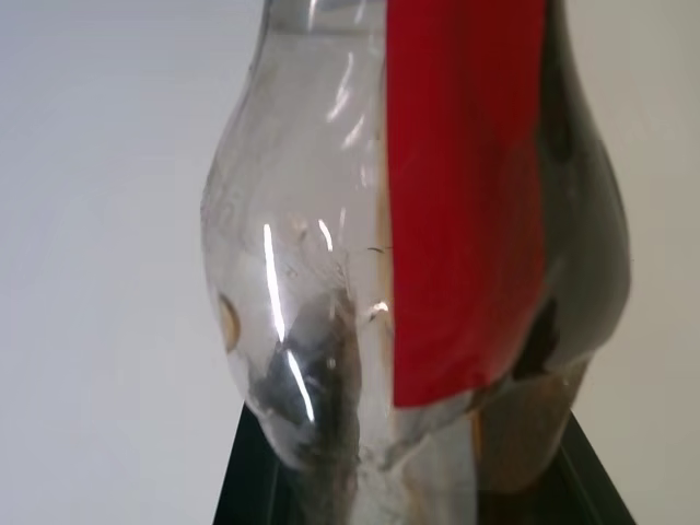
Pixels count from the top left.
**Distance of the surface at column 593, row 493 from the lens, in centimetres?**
6.2 cm

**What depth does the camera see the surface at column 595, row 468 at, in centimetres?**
6.7 cm

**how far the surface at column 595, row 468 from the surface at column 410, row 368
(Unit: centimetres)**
4.0 cm

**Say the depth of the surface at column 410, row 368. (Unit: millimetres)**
97 mm

